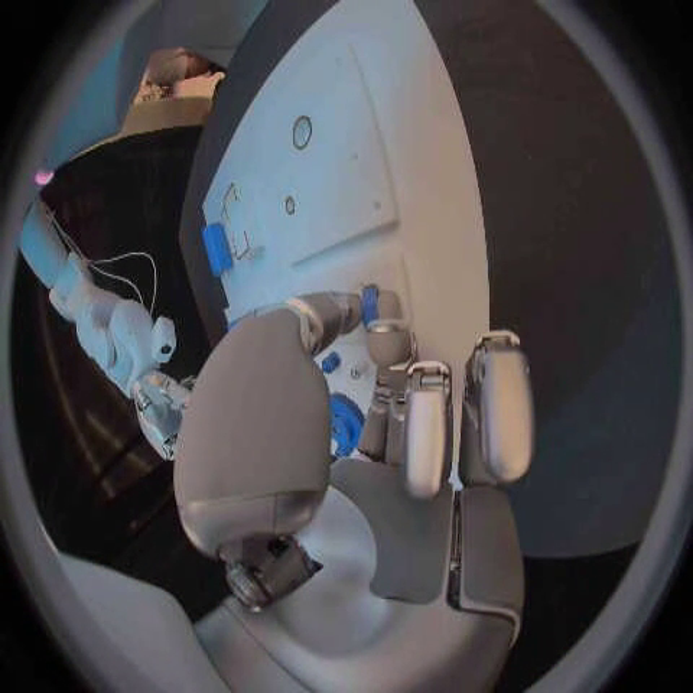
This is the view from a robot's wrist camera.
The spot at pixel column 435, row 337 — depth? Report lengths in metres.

approximately 0.130 m

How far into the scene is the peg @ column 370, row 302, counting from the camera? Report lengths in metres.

approximately 0.127 m

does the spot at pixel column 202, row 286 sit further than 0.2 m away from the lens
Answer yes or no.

yes

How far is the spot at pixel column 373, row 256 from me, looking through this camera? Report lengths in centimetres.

approximately 13.2 cm

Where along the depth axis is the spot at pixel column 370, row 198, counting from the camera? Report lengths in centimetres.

approximately 11.4 cm

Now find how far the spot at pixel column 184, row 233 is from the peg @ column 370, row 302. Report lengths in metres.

approximately 0.605 m

